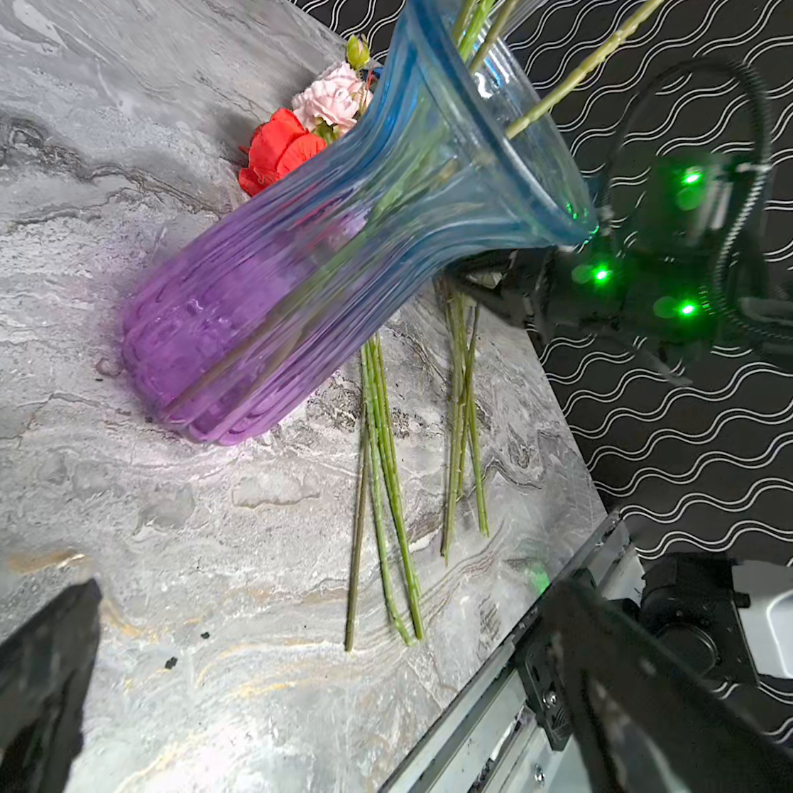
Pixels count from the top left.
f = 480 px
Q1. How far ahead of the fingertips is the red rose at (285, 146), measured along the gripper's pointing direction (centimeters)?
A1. roughly 34.6 centimeters

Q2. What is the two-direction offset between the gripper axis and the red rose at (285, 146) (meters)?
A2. left by 0.036 meters, up by 0.048 meters

